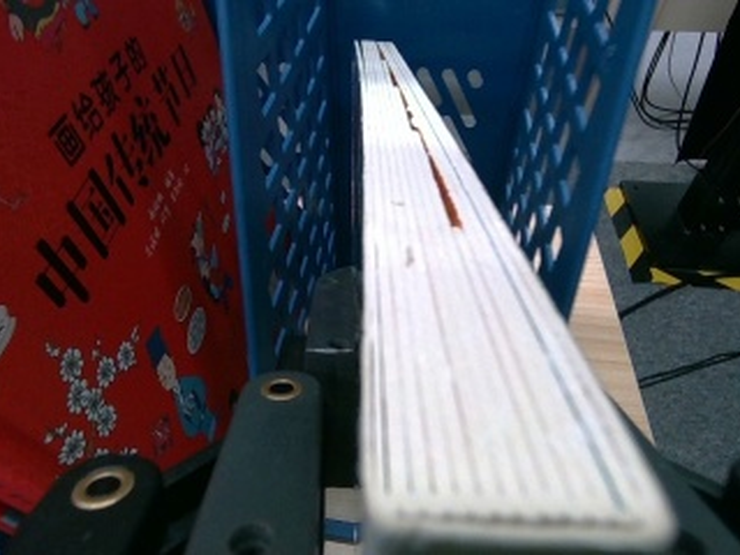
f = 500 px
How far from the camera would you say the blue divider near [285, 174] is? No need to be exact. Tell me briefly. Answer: The blue divider near [285, 174] sits 0.15 meters from the camera.
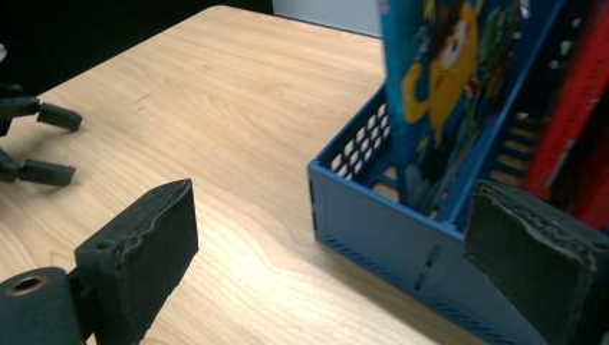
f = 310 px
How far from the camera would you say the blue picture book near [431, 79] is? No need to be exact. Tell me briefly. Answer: The blue picture book near [431, 79] sits 0.18 meters from the camera.
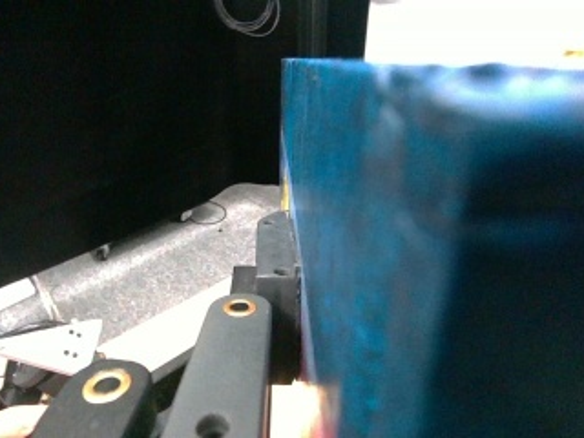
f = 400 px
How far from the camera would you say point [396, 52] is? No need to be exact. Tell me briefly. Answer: Point [396, 52] sits 1.53 meters from the camera.
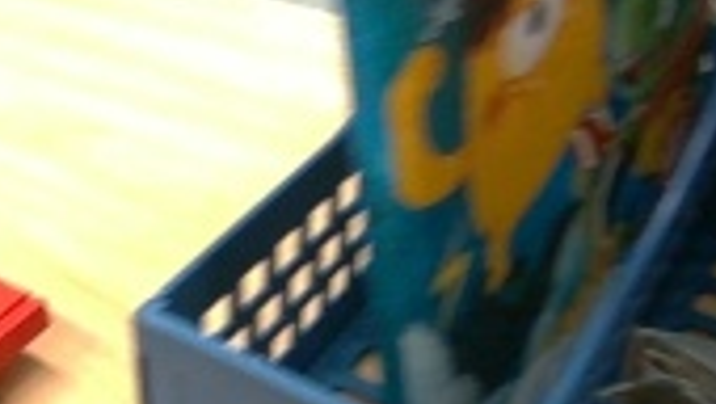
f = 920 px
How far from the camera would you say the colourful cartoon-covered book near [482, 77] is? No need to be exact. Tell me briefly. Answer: The colourful cartoon-covered book near [482, 77] sits 0.22 meters from the camera.
